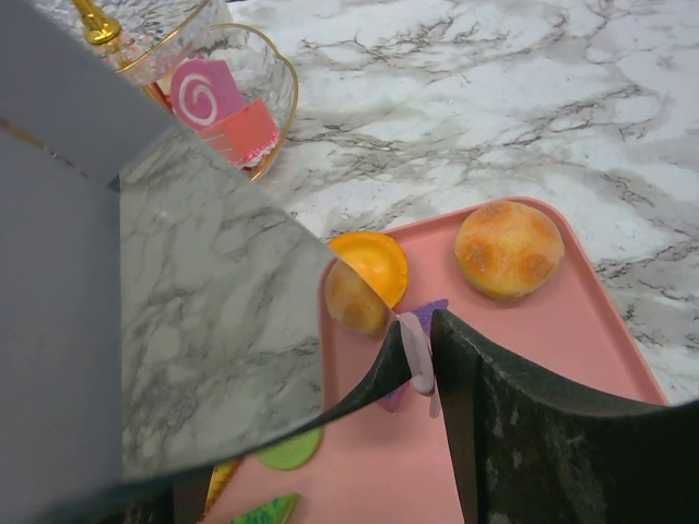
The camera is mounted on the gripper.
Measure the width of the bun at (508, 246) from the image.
2.6 inches
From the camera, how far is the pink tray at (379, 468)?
9.9 inches
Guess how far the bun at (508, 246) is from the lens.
10.3 inches
